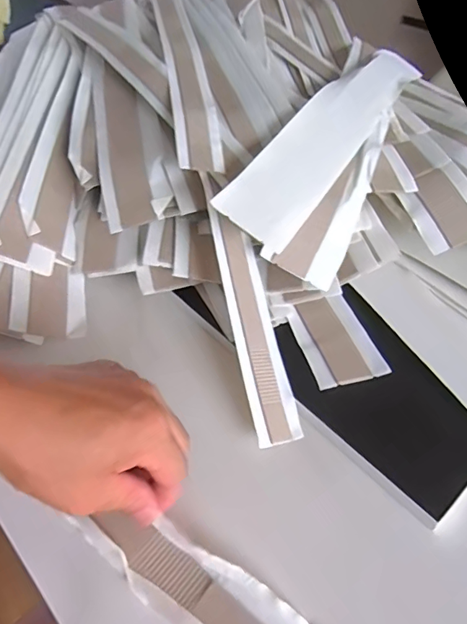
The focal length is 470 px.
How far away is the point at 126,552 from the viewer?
11.46 inches

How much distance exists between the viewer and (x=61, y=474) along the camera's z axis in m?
0.243

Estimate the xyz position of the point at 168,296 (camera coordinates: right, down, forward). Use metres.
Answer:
(-0.060, -0.014, 0.429)

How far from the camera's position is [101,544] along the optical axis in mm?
293

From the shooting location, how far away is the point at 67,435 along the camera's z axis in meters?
0.241

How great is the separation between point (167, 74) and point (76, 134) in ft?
0.366

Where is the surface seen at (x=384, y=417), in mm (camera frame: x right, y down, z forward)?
(118, 82, 362)

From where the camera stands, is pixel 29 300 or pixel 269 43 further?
pixel 269 43

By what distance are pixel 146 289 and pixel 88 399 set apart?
0.644ft

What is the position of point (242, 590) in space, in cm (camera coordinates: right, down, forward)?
(0.5, 16.6, 27.8)

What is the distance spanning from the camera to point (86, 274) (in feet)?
1.466

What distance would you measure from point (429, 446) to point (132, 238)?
315 mm

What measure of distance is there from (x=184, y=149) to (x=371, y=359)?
0.785ft

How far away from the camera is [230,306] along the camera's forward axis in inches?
14.78

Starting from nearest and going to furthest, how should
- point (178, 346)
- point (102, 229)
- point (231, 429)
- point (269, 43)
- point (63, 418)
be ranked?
point (63, 418) → point (231, 429) → point (178, 346) → point (102, 229) → point (269, 43)

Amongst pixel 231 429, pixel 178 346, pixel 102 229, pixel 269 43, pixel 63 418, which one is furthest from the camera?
pixel 269 43

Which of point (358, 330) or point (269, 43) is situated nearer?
point (358, 330)

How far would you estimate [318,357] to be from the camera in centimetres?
38.9

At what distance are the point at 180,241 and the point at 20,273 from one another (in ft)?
0.474

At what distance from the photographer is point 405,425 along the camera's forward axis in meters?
0.357

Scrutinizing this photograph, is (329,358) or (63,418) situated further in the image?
(329,358)

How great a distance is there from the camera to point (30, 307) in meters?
0.407

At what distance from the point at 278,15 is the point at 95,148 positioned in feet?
1.089
